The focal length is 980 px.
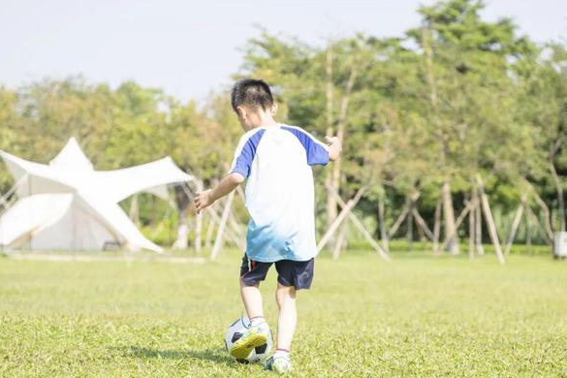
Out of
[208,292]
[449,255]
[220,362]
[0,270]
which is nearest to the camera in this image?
[220,362]

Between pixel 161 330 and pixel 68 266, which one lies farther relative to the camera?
pixel 68 266

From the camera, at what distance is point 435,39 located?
46.0 meters

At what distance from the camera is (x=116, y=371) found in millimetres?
6120

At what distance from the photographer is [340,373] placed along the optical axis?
6194 millimetres

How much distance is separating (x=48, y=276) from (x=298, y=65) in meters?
24.7

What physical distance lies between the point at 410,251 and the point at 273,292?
25.3 meters

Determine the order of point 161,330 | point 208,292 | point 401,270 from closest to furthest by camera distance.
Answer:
point 161,330 → point 208,292 → point 401,270

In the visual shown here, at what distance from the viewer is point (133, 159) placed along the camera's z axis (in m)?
40.7

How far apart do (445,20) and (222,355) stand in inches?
1761

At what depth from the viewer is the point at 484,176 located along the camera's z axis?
38269mm

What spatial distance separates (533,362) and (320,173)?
108 feet

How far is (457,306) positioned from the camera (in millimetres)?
14180

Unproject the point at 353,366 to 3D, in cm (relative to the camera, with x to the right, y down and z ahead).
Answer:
(47, 119, 654)

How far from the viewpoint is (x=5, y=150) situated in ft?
123

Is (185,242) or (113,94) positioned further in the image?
(113,94)

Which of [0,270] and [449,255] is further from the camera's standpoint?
[449,255]

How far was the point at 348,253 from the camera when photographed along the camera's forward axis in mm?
39955

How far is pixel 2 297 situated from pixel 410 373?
954 centimetres

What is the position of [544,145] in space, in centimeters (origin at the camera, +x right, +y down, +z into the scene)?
(1028, -170, 3841)

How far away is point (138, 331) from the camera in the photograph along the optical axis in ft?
27.7

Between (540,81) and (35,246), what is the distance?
1966cm

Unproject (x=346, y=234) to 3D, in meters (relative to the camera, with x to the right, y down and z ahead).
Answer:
(2.96, 2.12, 45.80)
